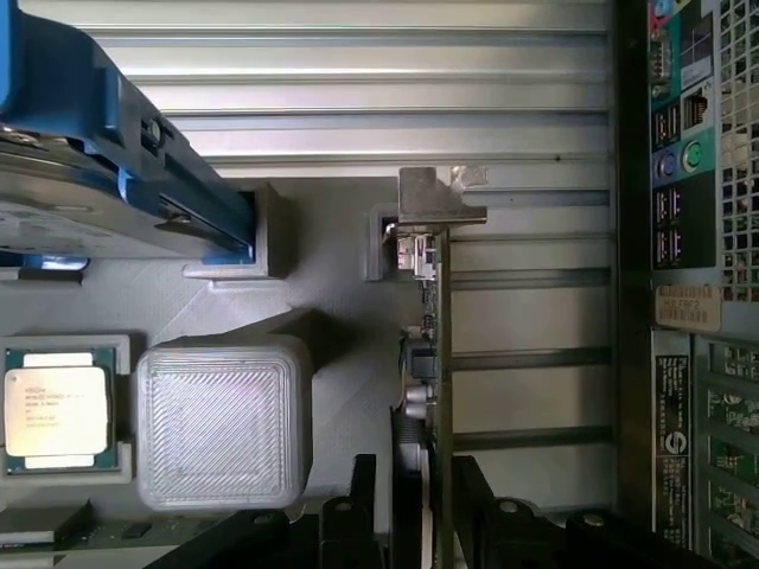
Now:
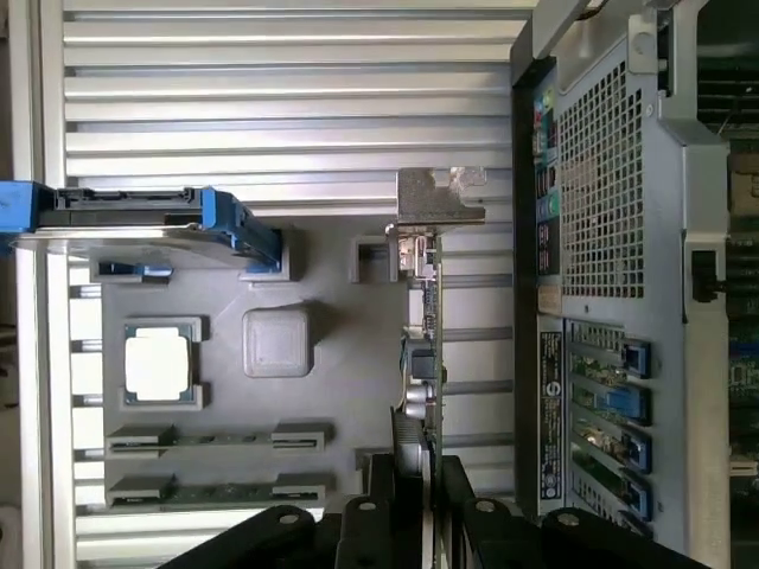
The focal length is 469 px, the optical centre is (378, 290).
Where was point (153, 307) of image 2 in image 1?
[57, 318]
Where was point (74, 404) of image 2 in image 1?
out of view
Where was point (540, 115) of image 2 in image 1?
[662, 19]
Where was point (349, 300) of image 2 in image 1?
[365, 307]
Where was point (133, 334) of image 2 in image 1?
[19, 364]
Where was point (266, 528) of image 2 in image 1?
on the gripper
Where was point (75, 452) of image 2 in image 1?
out of view
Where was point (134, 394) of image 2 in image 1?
[20, 459]
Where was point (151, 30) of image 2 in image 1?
out of view
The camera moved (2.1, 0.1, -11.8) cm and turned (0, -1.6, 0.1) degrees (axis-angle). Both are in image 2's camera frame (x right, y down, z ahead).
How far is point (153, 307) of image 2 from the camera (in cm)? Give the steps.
Same point in image 1: (57, 318)
Lens distortion: small
Corrected for the turn = (57, 318) rotated by (0, 1.6, -0.1) degrees = (76, 318)
Parallax in x = 76 − 153 = -77 px
Pixels from centre = 76 − 378 = -302 px
Depth = (focal length × move right − pixels from centre × move ahead) / parallax = (469 × 2.1 − (-302) × (-11.8)) / (-77) = (984.9 − 3563.6) / (-77) = -2578.7 / (-77) = 33.5 cm
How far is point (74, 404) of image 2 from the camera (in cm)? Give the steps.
Same point in image 1: out of view, so can't triangulate
Depth by eye ≈ 33.8 cm
